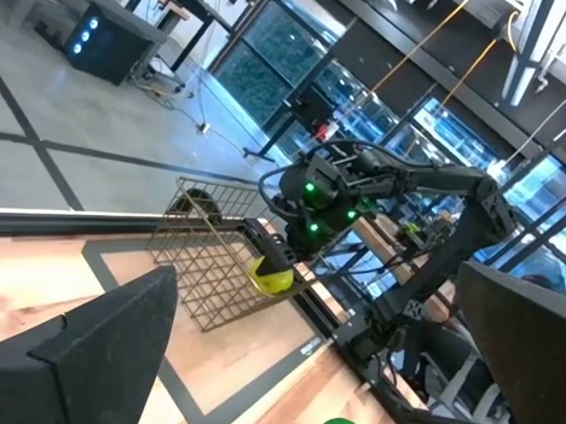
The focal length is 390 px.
**Is pixel <175, 157> or is pixel <3, 311> the farther one from the camera?
a. pixel <3, 311>
b. pixel <175, 157>**
b

**depth of pixel <45, 132>
a. 0.51m
b. 2.14m
c. 1.33m
d. 0.82m**
b

**Estimate depth: pixel <507, 387>.
a. 0.19m
b. 0.09m**
b

**How far off is pixel <213, 112> from whoever took this picture?
a. 4.69m
b. 1.69m
c. 2.81m**
a

**nearer the camera? pixel <445, 231> or pixel <512, 373>
a. pixel <512, 373>
b. pixel <445, 231>**
a

**what's the real distance pixel <3, 311> to pixel <45, 132>
a. 4.44m
b. 2.12m**
b

**Can you measure pixel <213, 112> to pixel <175, 157>?
a. 0.83m
b. 0.41m
c. 1.68m**
c

